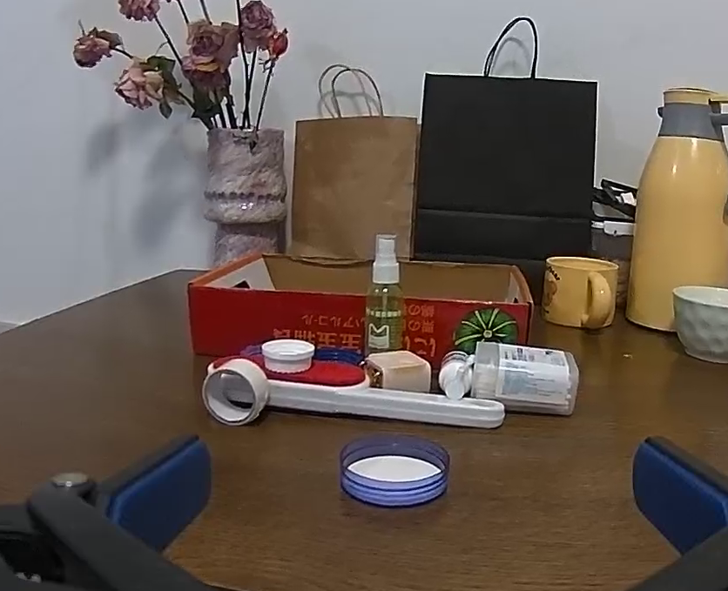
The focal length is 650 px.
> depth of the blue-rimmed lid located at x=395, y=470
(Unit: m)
0.397
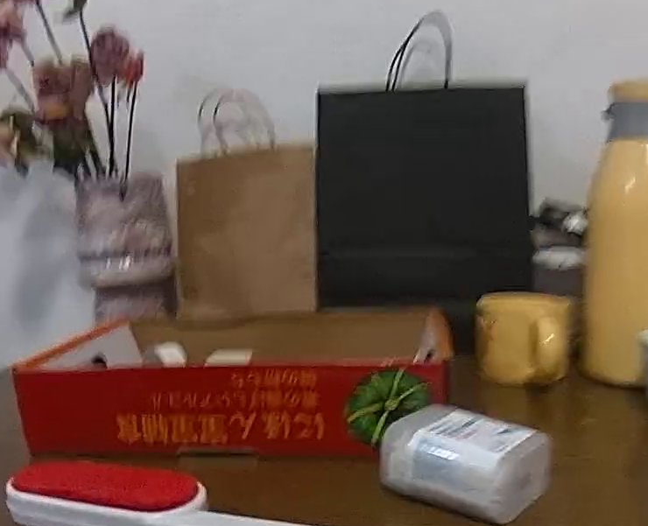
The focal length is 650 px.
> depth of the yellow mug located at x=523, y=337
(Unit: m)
0.610
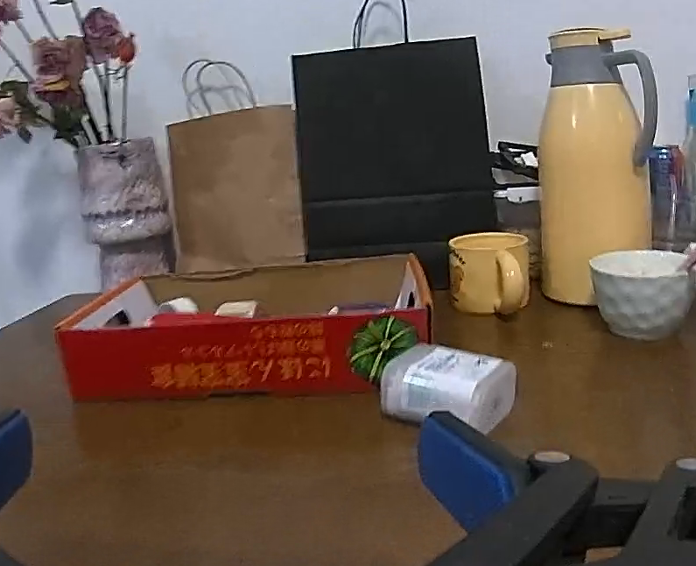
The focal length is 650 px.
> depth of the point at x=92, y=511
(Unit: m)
0.375
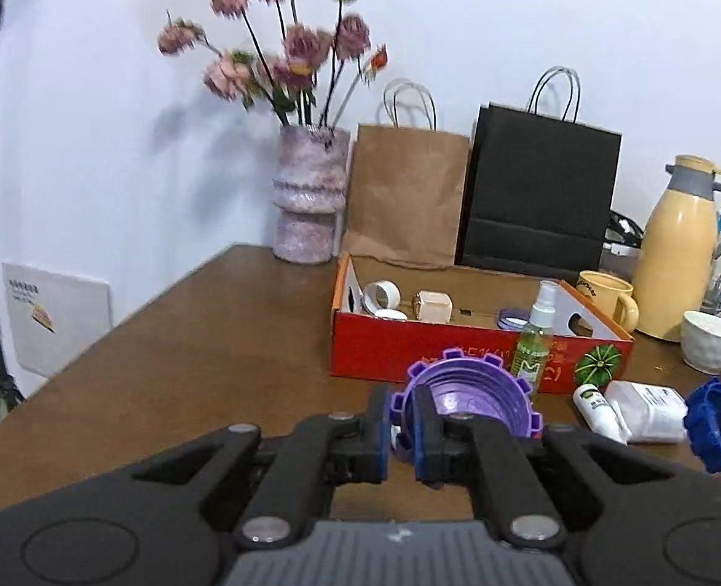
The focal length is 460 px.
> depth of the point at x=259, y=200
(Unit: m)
0.901
